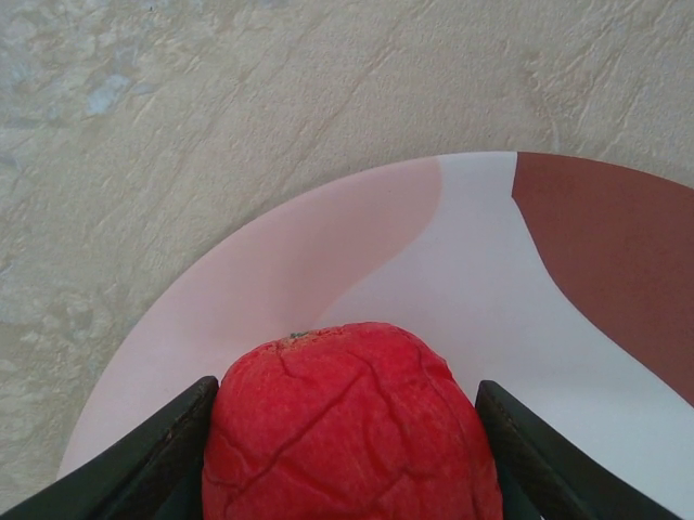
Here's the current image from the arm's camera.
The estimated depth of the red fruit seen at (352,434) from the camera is 7 cm.
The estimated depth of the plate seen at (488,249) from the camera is 12 cm.
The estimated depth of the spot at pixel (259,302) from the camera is 12 cm.
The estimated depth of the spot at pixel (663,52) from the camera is 12 cm.
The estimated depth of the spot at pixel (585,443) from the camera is 12 cm.
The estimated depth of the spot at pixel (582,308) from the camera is 12 cm.
